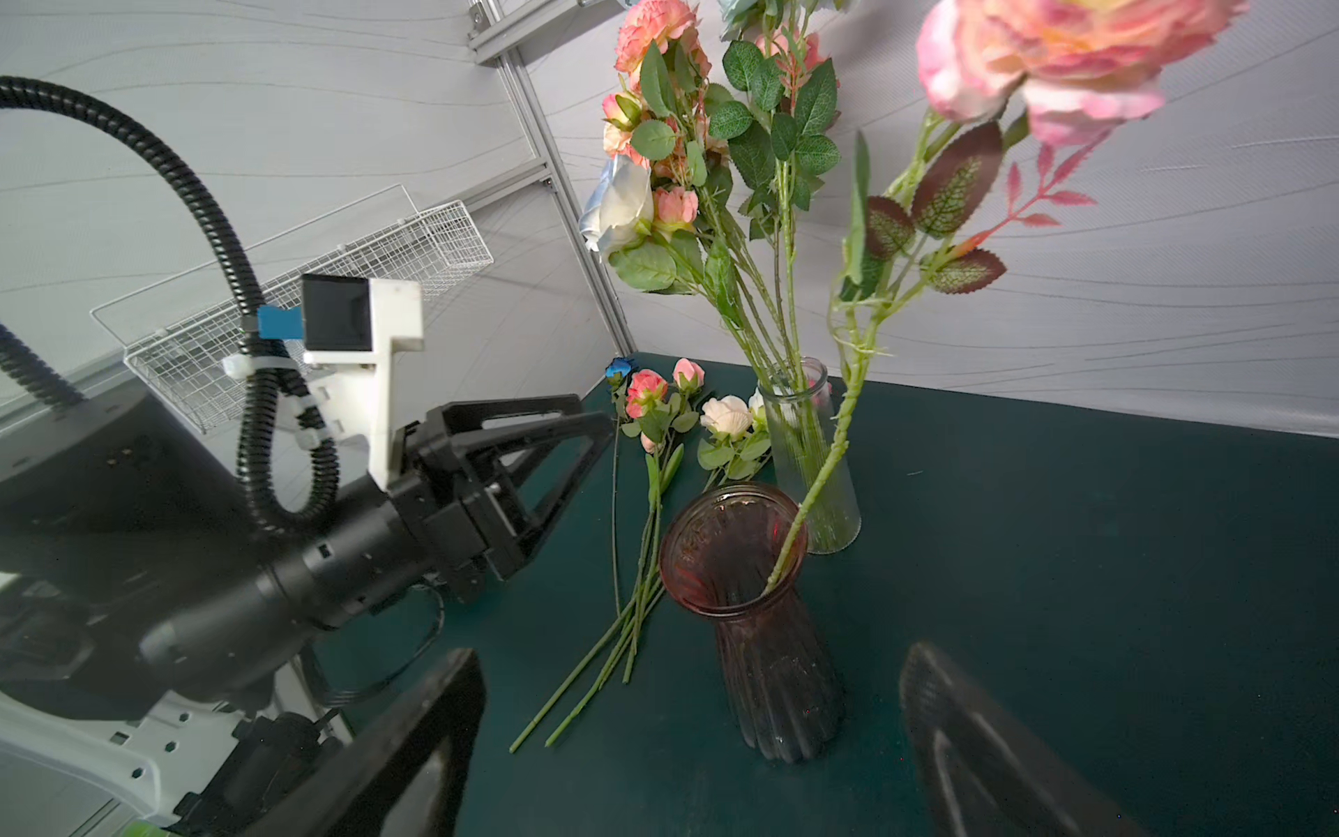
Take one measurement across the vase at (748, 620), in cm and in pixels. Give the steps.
Actual size ≈ 21.7 cm
Opposite edges: (717, 488), (781, 759)
Size in pixels = √((781 - 717)² + (759 - 488)²) = 278 px
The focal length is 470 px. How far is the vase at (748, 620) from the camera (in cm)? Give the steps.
Distance from the camera = focal length · actual size / size in pixels = 470 · 21.7 / 278 = 36.7 cm
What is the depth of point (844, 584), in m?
0.50
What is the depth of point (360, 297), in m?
0.22
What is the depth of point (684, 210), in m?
0.38
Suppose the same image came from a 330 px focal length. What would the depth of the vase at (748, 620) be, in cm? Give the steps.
Distance from the camera = focal length · actual size / size in pixels = 330 · 21.7 / 278 = 25.8 cm
